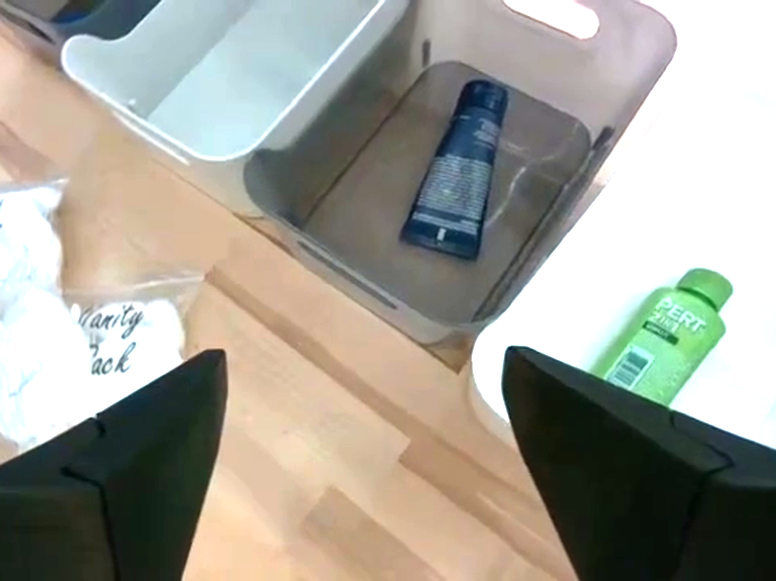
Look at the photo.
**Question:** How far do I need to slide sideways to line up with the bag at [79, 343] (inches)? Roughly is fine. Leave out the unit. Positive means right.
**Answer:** -5

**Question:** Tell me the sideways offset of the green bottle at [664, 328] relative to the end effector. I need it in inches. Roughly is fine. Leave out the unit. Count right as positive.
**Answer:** 6

